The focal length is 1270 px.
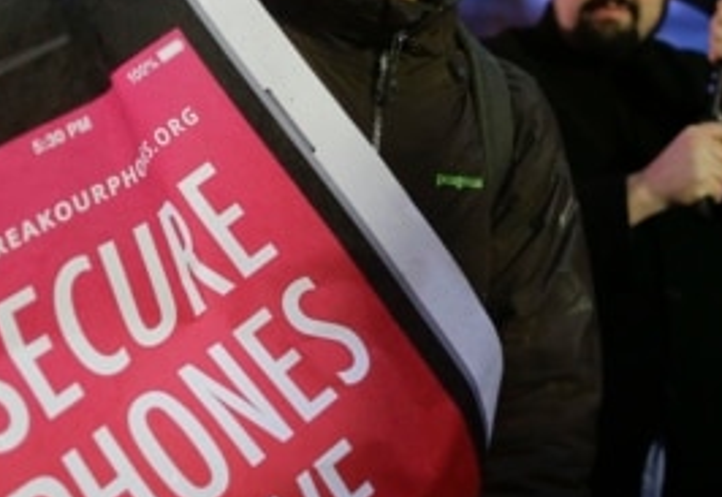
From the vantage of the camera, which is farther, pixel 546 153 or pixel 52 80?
pixel 546 153

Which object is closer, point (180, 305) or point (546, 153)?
point (180, 305)

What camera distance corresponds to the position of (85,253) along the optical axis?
3.62ft

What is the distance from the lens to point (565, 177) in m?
1.86

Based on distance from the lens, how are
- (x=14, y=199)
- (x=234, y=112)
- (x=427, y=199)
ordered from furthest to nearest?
1. (x=427, y=199)
2. (x=234, y=112)
3. (x=14, y=199)

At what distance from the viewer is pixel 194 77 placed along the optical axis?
124 cm

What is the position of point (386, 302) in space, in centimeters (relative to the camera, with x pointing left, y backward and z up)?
(-3, -135, -6)

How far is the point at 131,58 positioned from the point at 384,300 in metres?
0.37

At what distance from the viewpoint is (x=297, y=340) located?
4.11 ft

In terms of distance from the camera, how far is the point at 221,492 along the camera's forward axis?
1.16 meters

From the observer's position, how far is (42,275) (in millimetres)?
1073

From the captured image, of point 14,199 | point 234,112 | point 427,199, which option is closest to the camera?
point 14,199

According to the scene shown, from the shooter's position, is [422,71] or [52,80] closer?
[52,80]

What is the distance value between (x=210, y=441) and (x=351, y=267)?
257mm

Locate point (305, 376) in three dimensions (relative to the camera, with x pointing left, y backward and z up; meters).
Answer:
(0.05, -1.25, -0.12)

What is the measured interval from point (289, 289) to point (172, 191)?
16 cm

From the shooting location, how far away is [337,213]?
1.32 metres

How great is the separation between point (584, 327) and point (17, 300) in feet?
3.10

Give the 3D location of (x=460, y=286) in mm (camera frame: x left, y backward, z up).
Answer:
(-114, -1452, -43)

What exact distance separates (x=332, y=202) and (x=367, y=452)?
26cm

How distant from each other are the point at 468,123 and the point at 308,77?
1.44 ft

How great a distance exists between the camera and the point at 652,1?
250 cm

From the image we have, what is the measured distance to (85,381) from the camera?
3.56 ft
